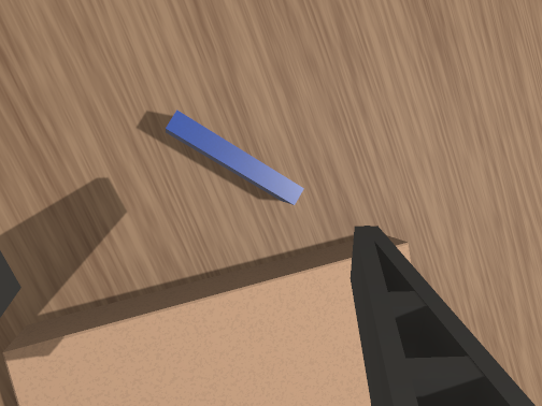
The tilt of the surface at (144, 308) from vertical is 1 deg.
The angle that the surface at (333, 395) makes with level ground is 0 deg.
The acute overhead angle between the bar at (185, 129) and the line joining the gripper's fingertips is 32 deg.
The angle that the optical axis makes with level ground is 75 deg.
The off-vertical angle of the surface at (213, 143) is 90 deg.
